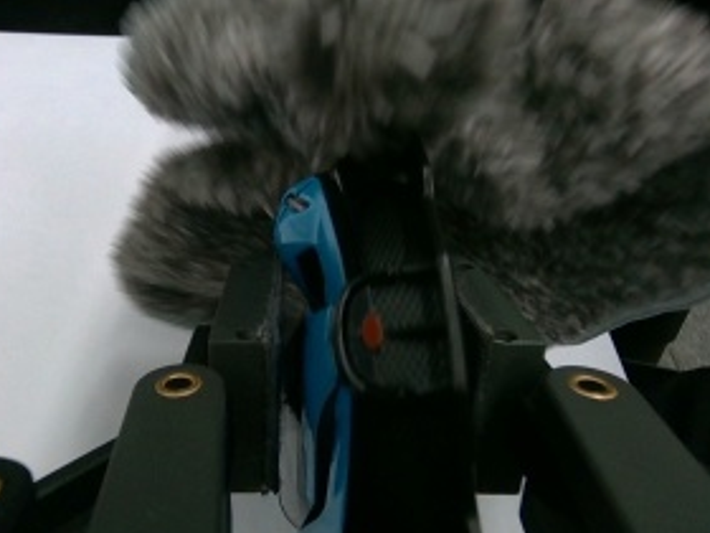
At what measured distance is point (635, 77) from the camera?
4.10 inches

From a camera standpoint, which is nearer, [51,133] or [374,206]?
[374,206]

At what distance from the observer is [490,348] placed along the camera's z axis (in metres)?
0.073

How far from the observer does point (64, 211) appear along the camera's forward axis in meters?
0.267

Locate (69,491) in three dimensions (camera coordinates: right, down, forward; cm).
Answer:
(-3.3, 2.6, 6.1)

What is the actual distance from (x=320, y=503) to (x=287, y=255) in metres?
0.038

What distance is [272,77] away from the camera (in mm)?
106

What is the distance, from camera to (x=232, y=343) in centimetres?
7.2

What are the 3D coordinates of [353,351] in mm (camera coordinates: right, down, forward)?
(0, 12, 77)

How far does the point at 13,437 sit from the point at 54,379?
1.01 inches

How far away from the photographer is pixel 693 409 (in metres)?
0.348

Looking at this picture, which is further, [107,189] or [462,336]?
[107,189]

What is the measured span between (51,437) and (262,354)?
16.4 cm

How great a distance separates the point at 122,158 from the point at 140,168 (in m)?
0.015

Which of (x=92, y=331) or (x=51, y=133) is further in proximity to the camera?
(x=51, y=133)

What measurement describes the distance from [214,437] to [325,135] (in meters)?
0.070

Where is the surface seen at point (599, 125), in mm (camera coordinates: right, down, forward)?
(47, -27, 111)

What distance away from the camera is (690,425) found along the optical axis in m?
0.340

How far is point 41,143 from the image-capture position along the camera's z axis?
30.0 centimetres

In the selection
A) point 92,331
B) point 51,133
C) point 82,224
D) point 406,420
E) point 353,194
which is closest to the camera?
point 406,420

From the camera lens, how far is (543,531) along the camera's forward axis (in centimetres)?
7.0

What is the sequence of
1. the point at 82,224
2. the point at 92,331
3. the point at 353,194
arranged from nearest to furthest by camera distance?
the point at 353,194 < the point at 92,331 < the point at 82,224

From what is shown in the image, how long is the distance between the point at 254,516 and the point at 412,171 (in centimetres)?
13.3
